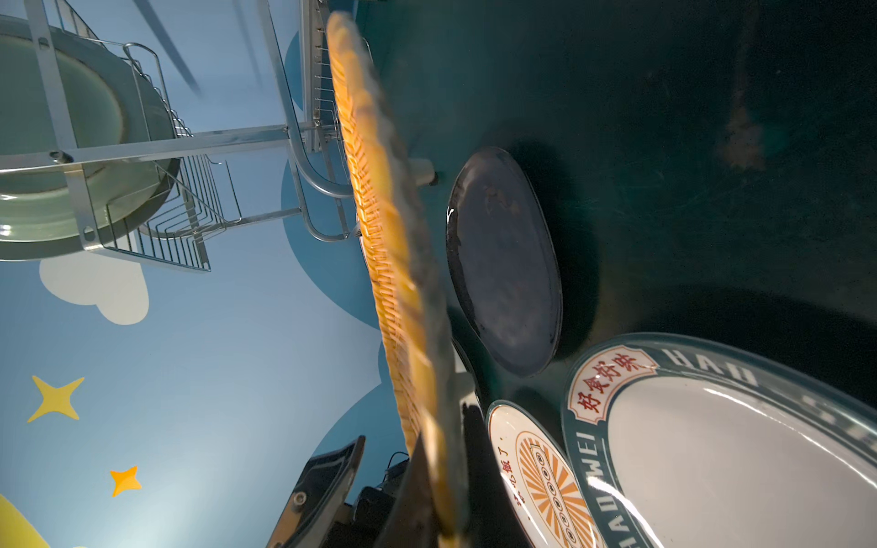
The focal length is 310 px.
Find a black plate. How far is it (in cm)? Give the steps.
Location: (498, 238)
Edges: (472, 155), (532, 374)
Size in pixels = √((532 - 472)² + (374 - 155)²) = 227 px
Actual size ≈ 18.3 cm
Depth = focal length × actual size / size in pixels = 310 × 18.3 / 227 = 25.0 cm
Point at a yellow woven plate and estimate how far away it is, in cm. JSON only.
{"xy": [397, 250], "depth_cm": 6.5}
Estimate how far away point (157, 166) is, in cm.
30.8
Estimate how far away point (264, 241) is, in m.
0.796
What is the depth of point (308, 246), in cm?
83.4
